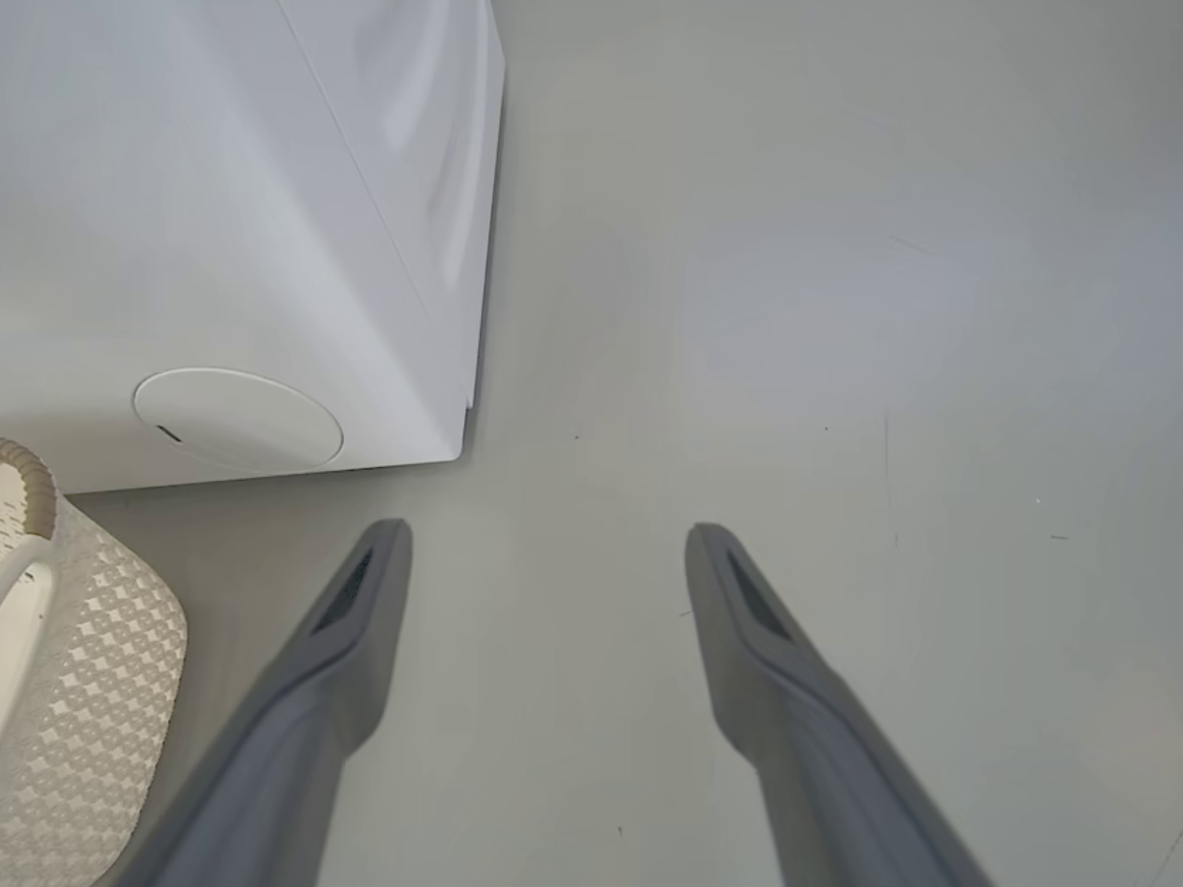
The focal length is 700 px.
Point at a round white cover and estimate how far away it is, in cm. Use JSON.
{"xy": [235, 416], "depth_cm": 36.7}
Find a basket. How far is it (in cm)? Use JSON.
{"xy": [101, 625], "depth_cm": 33.1}
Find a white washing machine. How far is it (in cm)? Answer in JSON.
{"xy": [118, 203], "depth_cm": 24.2}
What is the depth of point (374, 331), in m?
0.31
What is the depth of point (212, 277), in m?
0.28
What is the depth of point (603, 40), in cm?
64.8
